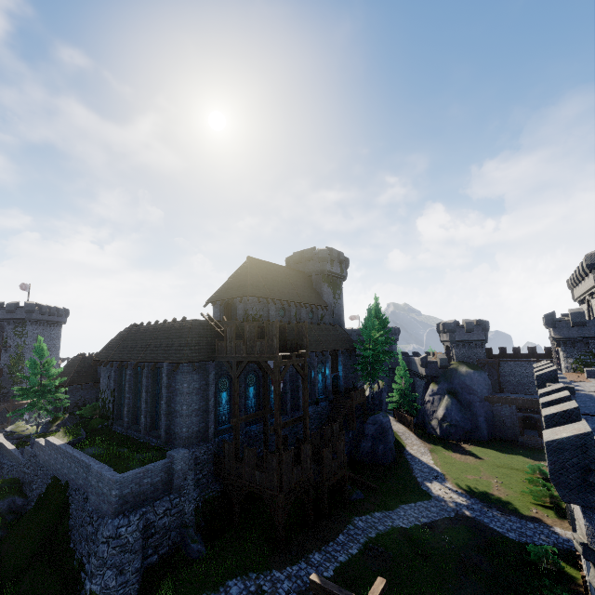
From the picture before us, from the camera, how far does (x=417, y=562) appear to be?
61.3ft

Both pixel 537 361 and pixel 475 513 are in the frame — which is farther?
pixel 537 361

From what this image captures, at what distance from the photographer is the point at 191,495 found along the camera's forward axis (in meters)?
19.1

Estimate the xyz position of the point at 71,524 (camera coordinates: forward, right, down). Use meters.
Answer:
(18.55, -14.11, 14.17)

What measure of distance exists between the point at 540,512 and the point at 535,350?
30322 mm

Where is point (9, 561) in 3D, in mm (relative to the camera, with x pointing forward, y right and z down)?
(18641, -18029, 16514)

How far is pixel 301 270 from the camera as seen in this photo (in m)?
45.3

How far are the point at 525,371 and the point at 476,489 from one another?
27.2m

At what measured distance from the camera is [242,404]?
24.4m

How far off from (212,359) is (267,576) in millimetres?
12979

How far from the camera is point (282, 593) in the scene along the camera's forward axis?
14.5 m

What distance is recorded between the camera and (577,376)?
3447cm

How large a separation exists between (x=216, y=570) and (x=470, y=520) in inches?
822

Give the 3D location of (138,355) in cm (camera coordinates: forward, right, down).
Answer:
(2514, -1347, 491)

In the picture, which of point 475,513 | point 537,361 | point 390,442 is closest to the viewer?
point 475,513

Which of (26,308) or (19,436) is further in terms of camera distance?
(26,308)

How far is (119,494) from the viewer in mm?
16375

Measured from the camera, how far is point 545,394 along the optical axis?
690 inches

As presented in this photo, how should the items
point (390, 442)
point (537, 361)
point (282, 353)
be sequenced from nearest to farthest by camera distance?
point (282, 353)
point (390, 442)
point (537, 361)

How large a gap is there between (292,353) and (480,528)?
20.9m

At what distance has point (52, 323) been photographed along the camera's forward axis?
60.1 meters

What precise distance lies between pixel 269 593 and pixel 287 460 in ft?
19.2
